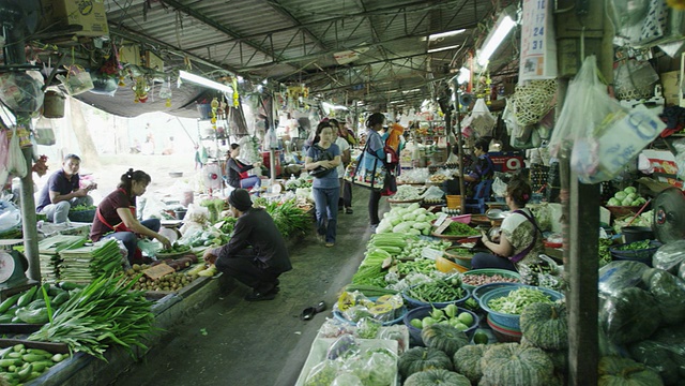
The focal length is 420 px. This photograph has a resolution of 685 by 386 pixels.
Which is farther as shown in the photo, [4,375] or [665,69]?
[665,69]

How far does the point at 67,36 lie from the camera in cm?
403

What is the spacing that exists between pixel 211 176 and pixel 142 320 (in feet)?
24.7

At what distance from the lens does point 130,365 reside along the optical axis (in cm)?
366

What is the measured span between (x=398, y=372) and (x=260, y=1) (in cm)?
567

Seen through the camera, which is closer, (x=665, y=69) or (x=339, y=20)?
(x=665, y=69)

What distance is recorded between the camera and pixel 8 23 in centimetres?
368

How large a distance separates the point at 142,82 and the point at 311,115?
30.3ft

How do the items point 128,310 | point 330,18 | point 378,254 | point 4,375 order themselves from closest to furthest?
1. point 4,375
2. point 128,310
3. point 378,254
4. point 330,18

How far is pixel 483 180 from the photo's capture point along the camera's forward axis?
24.8 ft

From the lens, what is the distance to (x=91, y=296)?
3.51 m

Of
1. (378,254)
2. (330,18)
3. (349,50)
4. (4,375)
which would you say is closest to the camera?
(4,375)

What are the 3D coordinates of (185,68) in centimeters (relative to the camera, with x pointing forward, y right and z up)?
(750, -282, 224)

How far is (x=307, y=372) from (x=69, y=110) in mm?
19765

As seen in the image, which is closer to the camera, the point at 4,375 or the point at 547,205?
the point at 4,375

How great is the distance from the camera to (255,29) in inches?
294

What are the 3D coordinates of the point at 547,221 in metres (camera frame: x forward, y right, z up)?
(5.29, 2.60, -0.36)

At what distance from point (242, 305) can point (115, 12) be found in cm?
419

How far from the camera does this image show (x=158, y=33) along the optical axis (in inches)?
257

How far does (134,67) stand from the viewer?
6129 mm

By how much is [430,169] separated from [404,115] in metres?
30.6

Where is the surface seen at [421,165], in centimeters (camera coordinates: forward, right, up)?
(1401, 264, 92)

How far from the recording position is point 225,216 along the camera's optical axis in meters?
7.99
